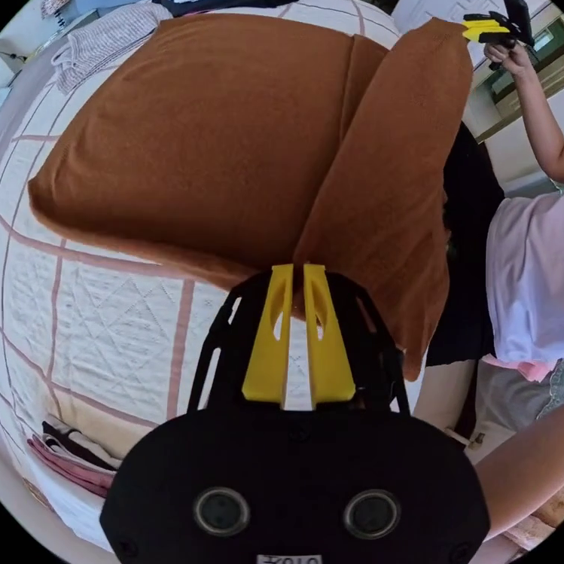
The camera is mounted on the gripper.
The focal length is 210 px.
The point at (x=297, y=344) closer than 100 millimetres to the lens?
No.

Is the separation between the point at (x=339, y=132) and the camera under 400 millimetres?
Yes.

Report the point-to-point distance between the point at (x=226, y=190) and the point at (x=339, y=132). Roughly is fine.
157 millimetres.

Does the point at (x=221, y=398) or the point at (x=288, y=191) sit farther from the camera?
The point at (x=288, y=191).

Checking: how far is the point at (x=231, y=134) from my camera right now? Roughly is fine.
212 millimetres.

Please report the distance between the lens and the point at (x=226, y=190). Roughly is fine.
210 millimetres.

